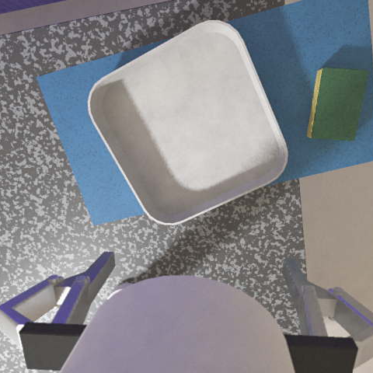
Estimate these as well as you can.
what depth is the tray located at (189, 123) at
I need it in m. 0.475 m
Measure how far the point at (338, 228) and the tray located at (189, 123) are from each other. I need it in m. 0.980 m
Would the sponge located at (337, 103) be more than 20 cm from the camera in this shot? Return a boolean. true
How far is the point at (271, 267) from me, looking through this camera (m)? 0.536 m
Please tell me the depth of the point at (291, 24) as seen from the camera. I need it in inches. 16.5 in
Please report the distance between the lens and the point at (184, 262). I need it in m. 0.554 m
